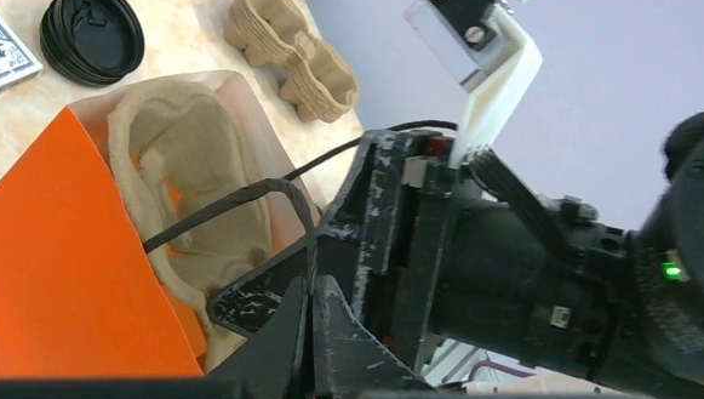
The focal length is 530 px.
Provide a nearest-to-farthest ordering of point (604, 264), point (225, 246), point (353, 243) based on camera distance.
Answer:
point (604, 264)
point (353, 243)
point (225, 246)

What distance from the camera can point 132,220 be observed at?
0.696ft

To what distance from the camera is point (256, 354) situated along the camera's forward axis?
0.285 ft

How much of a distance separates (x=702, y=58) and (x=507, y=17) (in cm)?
65.8

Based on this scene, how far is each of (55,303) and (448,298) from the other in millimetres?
191

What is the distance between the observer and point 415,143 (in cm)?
18.3

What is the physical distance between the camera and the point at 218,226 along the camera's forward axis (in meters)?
0.257

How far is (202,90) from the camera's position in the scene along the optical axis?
10.40 inches

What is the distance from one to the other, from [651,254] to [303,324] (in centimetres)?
9.0

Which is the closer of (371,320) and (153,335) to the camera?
(371,320)

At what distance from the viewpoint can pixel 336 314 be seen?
0.360 feet

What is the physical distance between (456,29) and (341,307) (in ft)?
0.374

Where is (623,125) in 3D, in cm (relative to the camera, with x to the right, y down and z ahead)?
(37.4, -10.2, 75.6)

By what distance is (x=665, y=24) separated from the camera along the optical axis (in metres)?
0.713

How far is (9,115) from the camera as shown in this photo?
444 mm

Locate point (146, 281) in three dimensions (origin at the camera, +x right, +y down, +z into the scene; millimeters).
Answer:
(-88, 35, 215)

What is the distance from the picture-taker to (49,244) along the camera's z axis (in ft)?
0.775

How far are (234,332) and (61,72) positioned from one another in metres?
0.398

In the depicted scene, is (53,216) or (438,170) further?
(53,216)

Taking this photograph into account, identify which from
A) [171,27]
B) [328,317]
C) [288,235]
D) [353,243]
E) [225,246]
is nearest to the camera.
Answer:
[328,317]

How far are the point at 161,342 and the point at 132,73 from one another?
43.7cm

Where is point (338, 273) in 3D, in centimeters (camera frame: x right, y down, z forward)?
(-0.6, 2.9, 20.2)

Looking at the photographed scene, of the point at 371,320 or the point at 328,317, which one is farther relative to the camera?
the point at 371,320
